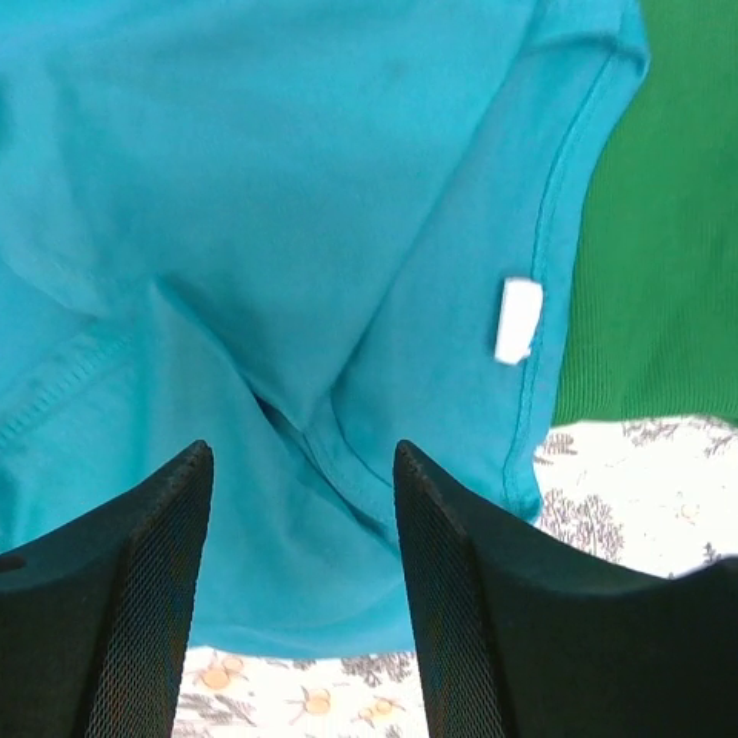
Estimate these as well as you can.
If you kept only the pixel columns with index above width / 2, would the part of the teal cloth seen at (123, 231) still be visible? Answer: no
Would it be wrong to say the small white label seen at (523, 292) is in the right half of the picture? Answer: no
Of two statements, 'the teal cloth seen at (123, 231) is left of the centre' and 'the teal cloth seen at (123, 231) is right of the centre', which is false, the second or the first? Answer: the second
